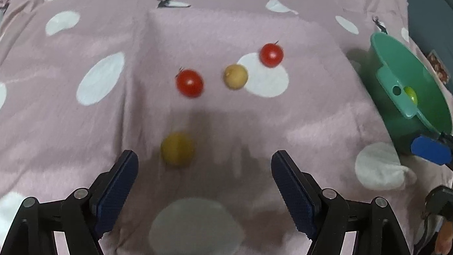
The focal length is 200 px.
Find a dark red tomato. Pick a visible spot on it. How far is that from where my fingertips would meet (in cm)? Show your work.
Where the fingertips would meet: at (204, 150), depth ≈ 13.1 cm
Dark red tomato: at (189, 81), depth ≈ 19.5 cm
Forward = object depth - fingertip depth = 19.5 - 13.1 = 6.4 cm
Right of the fingertips ≈ -1.5 cm
Down from the fingertips ≈ -5.0 cm
Total distance = √(forward² + right² + down²) = √(6.4² + (-1.5)² + (-5.0)²) = 8.3 cm
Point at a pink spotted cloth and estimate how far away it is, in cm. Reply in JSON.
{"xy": [75, 84], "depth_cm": 19.9}
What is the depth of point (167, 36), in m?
0.247
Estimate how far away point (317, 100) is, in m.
0.211
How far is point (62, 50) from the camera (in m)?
0.231
